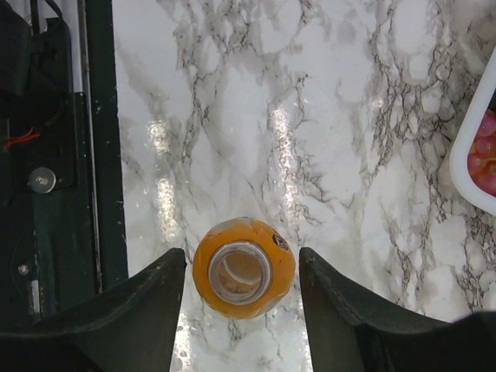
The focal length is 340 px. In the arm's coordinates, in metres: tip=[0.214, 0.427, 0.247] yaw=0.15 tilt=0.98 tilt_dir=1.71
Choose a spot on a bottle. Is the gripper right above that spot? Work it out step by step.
Bottle: at (244, 264)
Going straight down, the gripper lands at: (242, 253)
Offset right in the picture ≈ 0.001 m
Offset up in the picture ≈ -0.006 m
Picture right, in the arm's axes = (cos(yaw), sin(yaw)) = (cos(0.15), sin(0.15)) = (0.989, 0.149)
Picture up, in the arm's axes = (-sin(yaw), cos(yaw)) = (-0.149, 0.989)
Move = offset right × picture right + offset up × picture up = 0.001 × (0.989, 0.149) + (-0.006) × (-0.149, 0.989) = (0.002, -0.006) m
Goal = tip + move = (0.214, 0.427) + (0.002, -0.006) = (0.216, 0.421) m
Length of the move = √(0.002² + (-0.006)²) = 0.006 m
Lined up (within 0.02 m)? 0.006 < 0.02, so yes
